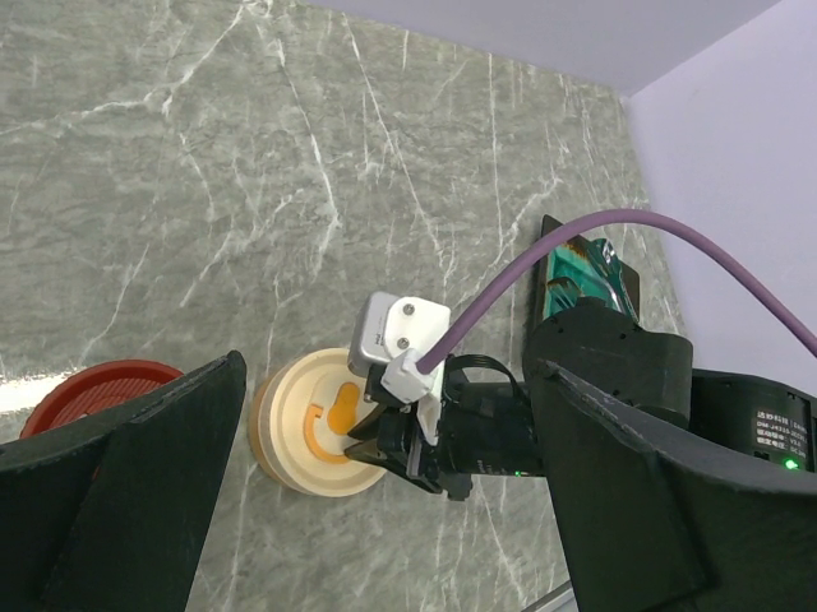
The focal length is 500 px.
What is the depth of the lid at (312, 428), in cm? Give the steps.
Physical span ≈ 10.4 cm
Opposite edges: (303, 358), (322, 495)
Apparent span = √((322 − 303)² + (495 − 358)²) = 138 px
Depth = focal length × physical span ÷ apparent span = 500 × 10.4 ÷ 138 = 37.7 cm
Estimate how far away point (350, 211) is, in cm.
52.6
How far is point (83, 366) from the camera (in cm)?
36.5
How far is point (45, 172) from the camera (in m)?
0.380
